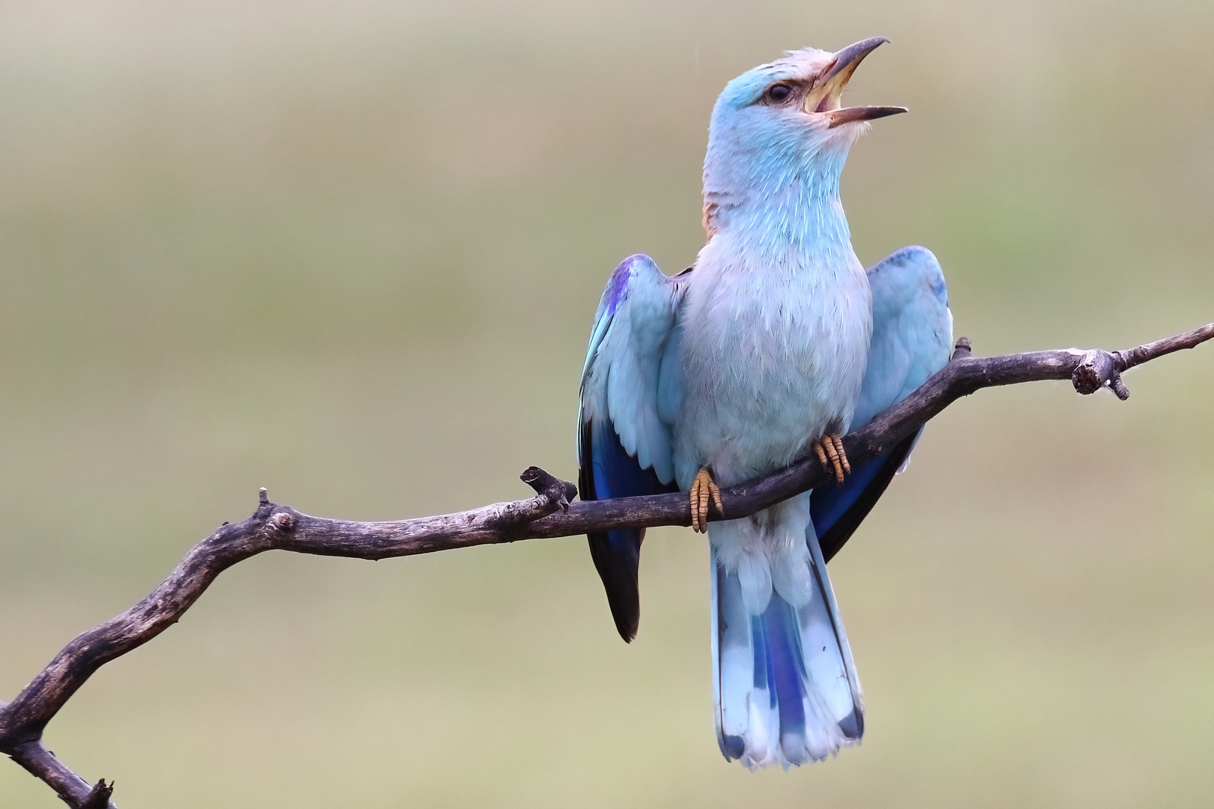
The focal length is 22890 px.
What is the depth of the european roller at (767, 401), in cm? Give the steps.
Endpoints: (882, 36), (720, 751)
Physical size ≈ 27.3 cm
Size in pixels = √((882 - 720)² + (751 - 36)²) = 733 px
Depth = focal length · physical size / size in pixels = 22890 · 27.3 / 733 = 852.5 cm
